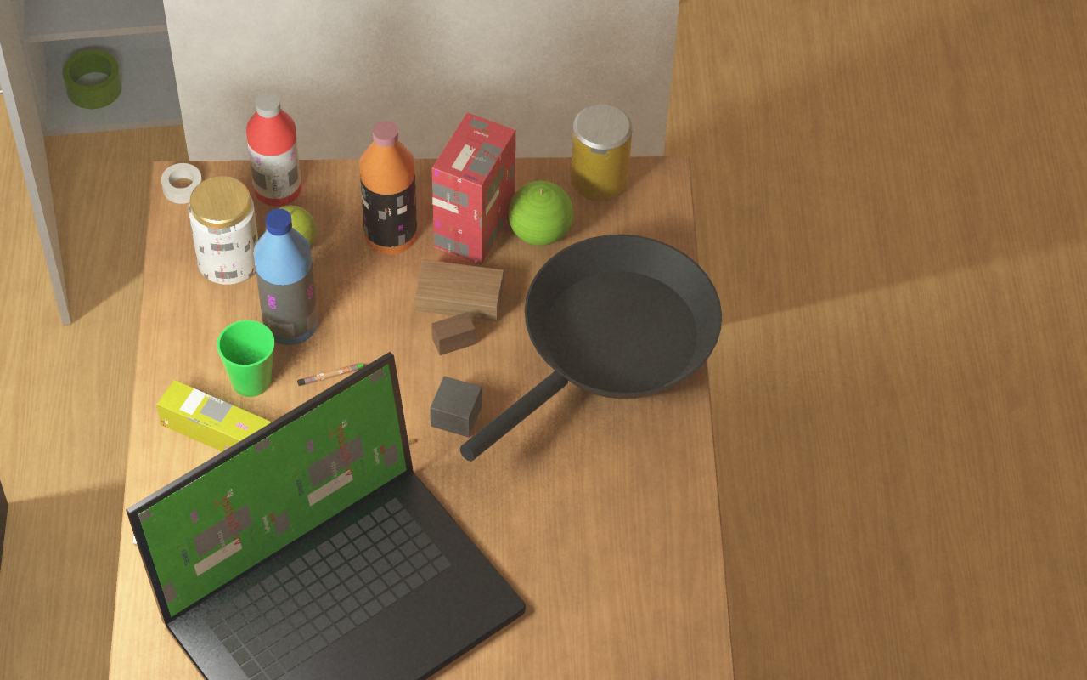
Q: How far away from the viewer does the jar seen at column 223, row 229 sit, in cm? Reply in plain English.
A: It's about 275 cm away.
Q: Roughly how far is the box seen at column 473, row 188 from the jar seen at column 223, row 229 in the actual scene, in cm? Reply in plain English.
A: About 30 cm, straight-line.
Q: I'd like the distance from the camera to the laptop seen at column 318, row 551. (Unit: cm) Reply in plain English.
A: Approximately 261 cm.
